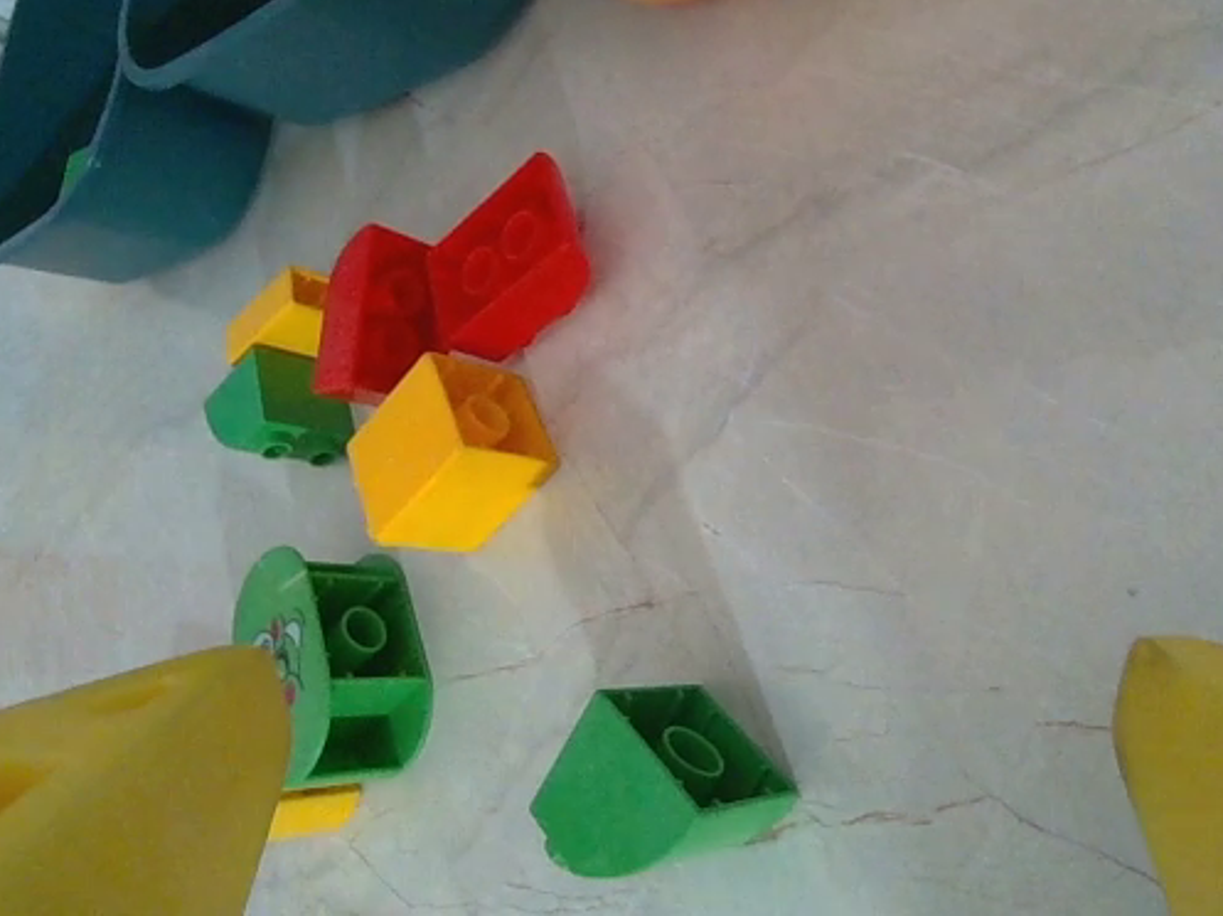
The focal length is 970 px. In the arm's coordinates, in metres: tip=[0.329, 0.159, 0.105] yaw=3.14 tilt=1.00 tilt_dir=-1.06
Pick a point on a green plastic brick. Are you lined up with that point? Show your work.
Green plastic brick: at (264, 409)
Where the gripper would land, going straight down: (1037, 693)
Offset right in the image ≈ -0.207 m
Offset up in the image ≈ 0.082 m
Image right, in the arm's axes = (cos(yaw), sin(yaw)) = (cos(3.14), sin(3.14)) = (-1.000, 0.002)
Image up, in the arm's axes = (-sin(yaw), cos(yaw)) = (-0.002, -1.000)
Move = offset right · image right + offset up · image up = -0.207 · (-1.000, 0.002) + 0.082 · (-0.002, -1.000) = (0.207, -0.082) m
Target = tip + move = (0.329, 0.159) + (0.207, -0.082) = (0.536, 0.077) m
Distance to move = √(0.207² + (-0.082)²) = 0.223 m
Lined up (within 0.02 m)? 0.223 ≥ 0.02, so no
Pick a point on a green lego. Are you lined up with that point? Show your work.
Green lego: at (658, 779)
Where the gripper would land, going straight down: (1037, 693)
Offset right in the image ≈ -0.056 m
Offset up in the image ≈ -0.013 m
Image right, in the arm's axes = (cos(yaw), sin(yaw)) = (cos(3.14), sin(3.14)) = (-1.000, 0.002)
Image up, in the arm's axes = (-sin(yaw), cos(yaw)) = (-0.002, -1.000)
Move = offset right · image right + offset up · image up = -0.056 · (-1.000, 0.002) + (-0.013) · (-0.002, -1.000) = (0.056, 0.013) m
Target = tip + move = (0.329, 0.159) + (0.056, 0.013) = (0.385, 0.172) m
Distance to move = √(0.056² + 0.013²) = 0.057 m
Lined up (within 0.02 m)? 0.057 ≥ 0.02, so no
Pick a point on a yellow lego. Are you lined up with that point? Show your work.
Yellow lego: at (456, 449)
Where the gripper would land, going straight down: (1037, 693)
Offset right in the image ≈ -0.116 m
Offset up in the image ≈ 0.055 m
Image right, in the arm's axes = (cos(yaw), sin(yaw)) = (cos(3.14), sin(3.14)) = (-1.000, 0.002)
Image up, in the arm's axes = (-sin(yaw), cos(yaw)) = (-0.002, -1.000)
Move = offset right · image right + offset up · image up = -0.116 · (-1.000, 0.002) + 0.055 · (-0.002, -1.000) = (0.116, -0.055) m
Target = tip + move = (0.329, 0.159) + (0.116, -0.055) = (0.445, 0.104) m
Distance to move = √(0.116² + (-0.055)²) = 0.128 m
Lined up (within 0.02 m)? 0.128 ≥ 0.02, so no
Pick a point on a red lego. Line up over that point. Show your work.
Red lego: at (510, 269)
Where the gripper would land, going straight down: (1037, 693)
Offset right in the image ≈ -0.108 m
Offset up in the image ≈ 0.101 m
Image right, in the arm's axes = (cos(yaw), sin(yaw)) = (cos(3.14), sin(3.14)) = (-1.000, 0.002)
Image up, in the arm's axes = (-sin(yaw), cos(yaw)) = (-0.002, -1.000)
Move = offset right · image right + offset up · image up = -0.108 · (-1.000, 0.002) + 0.101 · (-0.002, -1.000) = (0.108, -0.101) m
Target = tip + move = (0.329, 0.159) + (0.108, -0.101) = (0.437, 0.058) m
Distance to move = √(0.108² + (-0.101)²) = 0.148 m
Lined up to begin with (within 0.02 m)? 0.148 ≥ 0.02, so no
